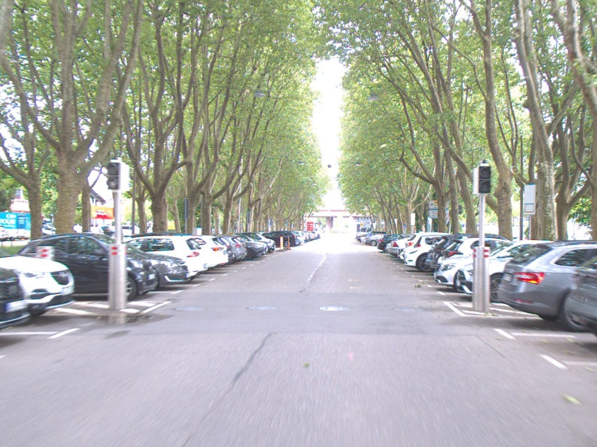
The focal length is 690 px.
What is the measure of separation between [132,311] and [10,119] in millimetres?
34921

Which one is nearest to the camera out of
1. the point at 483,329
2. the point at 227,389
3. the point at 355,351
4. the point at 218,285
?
the point at 227,389

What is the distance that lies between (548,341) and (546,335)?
2.34 ft

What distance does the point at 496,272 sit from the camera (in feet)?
52.3

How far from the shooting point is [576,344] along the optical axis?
380 inches

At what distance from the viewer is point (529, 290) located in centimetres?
1139

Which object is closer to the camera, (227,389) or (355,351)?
(227,389)

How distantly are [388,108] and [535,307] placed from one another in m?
49.7

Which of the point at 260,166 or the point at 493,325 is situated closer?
the point at 493,325

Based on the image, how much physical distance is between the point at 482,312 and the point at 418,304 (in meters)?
1.62

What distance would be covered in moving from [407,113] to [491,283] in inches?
1501

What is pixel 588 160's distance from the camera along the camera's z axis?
4815cm

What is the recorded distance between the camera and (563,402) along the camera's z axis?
6.15m

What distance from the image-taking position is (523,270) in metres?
11.5

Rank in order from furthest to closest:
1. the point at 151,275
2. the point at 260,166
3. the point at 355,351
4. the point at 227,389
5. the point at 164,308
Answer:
the point at 260,166 → the point at 151,275 → the point at 164,308 → the point at 355,351 → the point at 227,389

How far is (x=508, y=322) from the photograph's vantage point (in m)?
12.0

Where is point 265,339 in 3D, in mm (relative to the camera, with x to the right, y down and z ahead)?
(-464, 1587, 9918)

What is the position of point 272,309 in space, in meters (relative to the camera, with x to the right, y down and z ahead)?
(-0.51, 1.66, 13.97)

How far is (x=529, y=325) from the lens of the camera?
11625 millimetres

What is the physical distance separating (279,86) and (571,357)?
182ft

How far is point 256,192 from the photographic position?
3034 inches

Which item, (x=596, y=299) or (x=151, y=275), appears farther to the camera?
(x=151, y=275)

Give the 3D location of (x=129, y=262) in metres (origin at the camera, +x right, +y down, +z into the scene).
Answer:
(-3.52, 0.78, 14.75)
